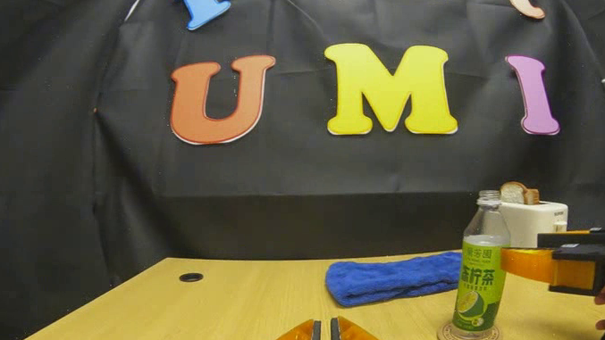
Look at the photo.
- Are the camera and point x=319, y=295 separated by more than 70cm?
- no
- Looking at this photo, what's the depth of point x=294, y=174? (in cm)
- 69.4cm
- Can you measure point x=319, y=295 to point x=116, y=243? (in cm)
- 63.7cm
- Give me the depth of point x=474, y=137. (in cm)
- 64.8cm
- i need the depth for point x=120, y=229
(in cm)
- 70.6cm
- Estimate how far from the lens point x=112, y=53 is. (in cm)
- 74.2cm
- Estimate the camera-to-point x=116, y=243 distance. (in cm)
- 69.5cm
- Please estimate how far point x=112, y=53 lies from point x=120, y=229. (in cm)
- 66.9cm
